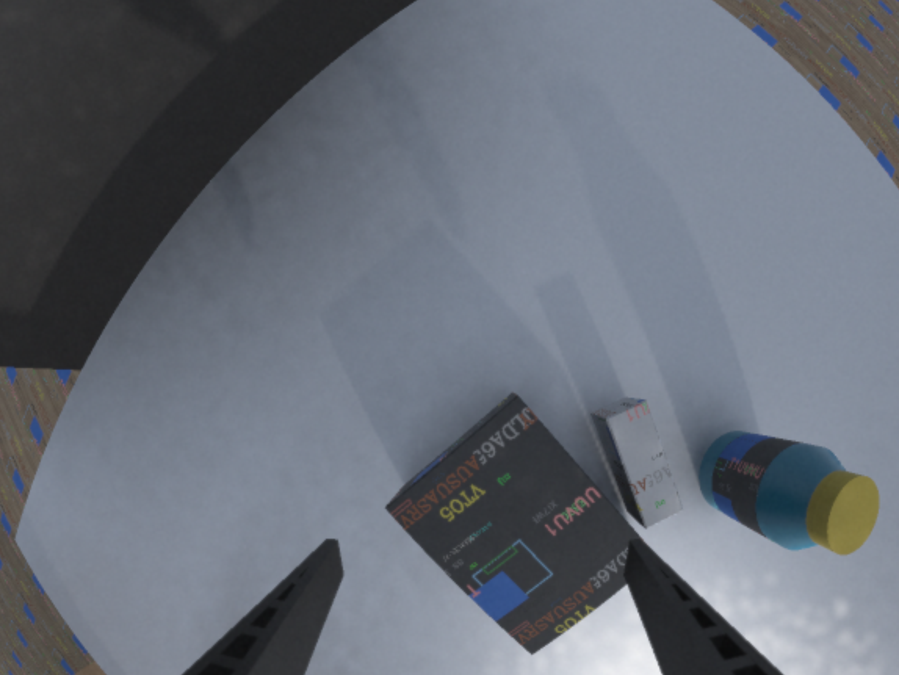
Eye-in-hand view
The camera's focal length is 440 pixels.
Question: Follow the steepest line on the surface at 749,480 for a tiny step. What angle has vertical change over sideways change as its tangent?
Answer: 90°.

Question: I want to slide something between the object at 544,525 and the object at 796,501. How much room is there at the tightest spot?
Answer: 1.7 in.

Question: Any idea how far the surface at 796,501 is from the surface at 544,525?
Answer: 4.0 in.

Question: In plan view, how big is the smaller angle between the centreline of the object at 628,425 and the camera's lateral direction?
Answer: 68°.

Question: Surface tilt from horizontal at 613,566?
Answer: 0°.

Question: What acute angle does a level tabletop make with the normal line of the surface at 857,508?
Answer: 90°.

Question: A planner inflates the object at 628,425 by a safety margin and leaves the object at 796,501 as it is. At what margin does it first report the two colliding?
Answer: 0.9 in.

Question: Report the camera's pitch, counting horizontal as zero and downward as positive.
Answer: 82°.

